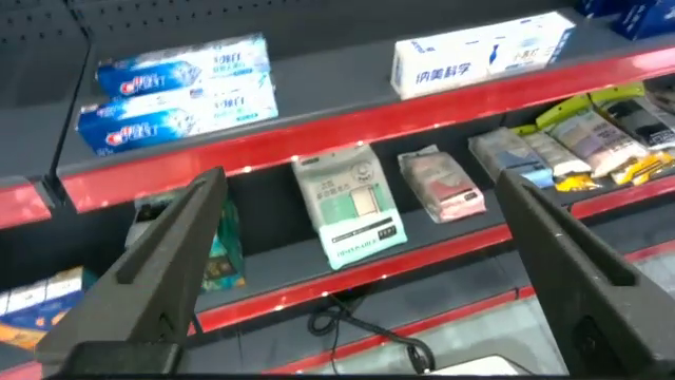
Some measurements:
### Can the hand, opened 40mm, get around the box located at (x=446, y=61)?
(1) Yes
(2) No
2

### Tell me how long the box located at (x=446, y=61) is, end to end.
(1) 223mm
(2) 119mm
1

